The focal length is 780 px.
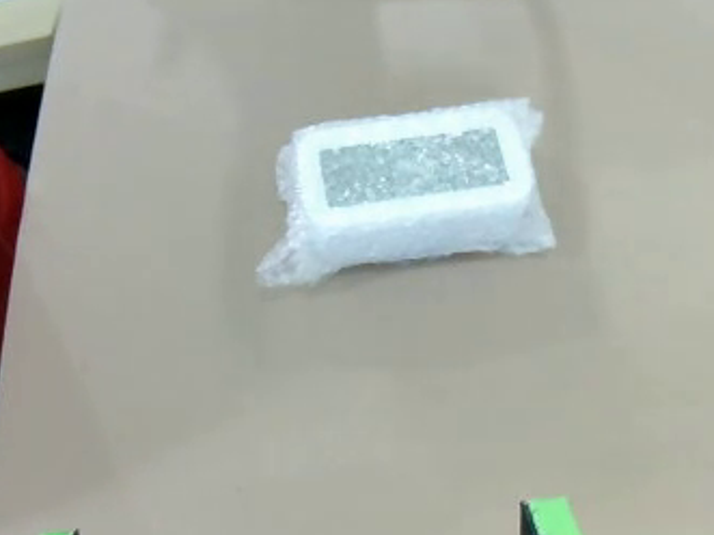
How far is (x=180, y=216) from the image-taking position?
51.5 centimetres

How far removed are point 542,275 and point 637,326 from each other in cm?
6.9

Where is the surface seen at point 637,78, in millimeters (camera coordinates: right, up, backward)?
(211, 143, -554)

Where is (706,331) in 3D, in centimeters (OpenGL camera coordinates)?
(22.5, -3.8, -46.8)

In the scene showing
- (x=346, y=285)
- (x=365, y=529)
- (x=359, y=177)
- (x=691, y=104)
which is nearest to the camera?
(x=365, y=529)

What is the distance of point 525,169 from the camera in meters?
0.460

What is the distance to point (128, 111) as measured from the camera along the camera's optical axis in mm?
556

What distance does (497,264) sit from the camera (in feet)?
1.615

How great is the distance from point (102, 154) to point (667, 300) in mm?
401

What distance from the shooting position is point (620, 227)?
0.501 metres

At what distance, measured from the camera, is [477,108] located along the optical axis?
480mm

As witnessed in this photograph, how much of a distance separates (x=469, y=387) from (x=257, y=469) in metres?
0.134

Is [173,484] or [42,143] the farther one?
[42,143]

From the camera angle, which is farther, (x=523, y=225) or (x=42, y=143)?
(x=42, y=143)

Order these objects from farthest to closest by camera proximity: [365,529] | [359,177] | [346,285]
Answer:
1. [346,285]
2. [359,177]
3. [365,529]

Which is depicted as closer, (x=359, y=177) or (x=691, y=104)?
(x=359, y=177)

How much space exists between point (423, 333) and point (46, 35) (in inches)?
51.52

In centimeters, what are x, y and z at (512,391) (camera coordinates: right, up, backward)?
(9.3, -7.3, -45.7)

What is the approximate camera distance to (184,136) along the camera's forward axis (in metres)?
0.543

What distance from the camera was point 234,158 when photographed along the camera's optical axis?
0.533 metres

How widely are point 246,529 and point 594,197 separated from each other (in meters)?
0.309

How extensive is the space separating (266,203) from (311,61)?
0.125 m

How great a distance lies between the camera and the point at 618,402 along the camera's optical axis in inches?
17.74
